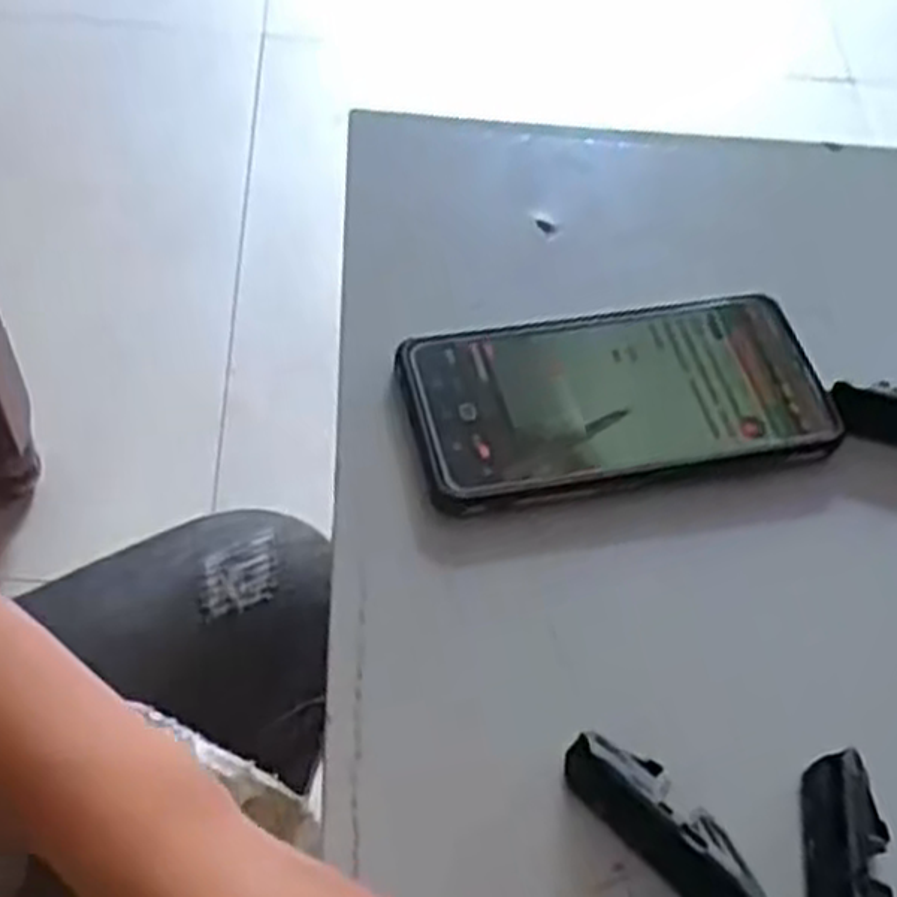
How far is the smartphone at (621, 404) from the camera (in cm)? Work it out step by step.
Edges: (413, 437), (818, 373)
Physical size across the view ≈ 16.3 cm
Apparent size = √((818 - 413)² + (437 - 373)²) = 410 px
Focal length ≈ 1100 px
Distance = focal length × physical size / apparent size = 1100 × 16.3 / 410 = 43.7 cm
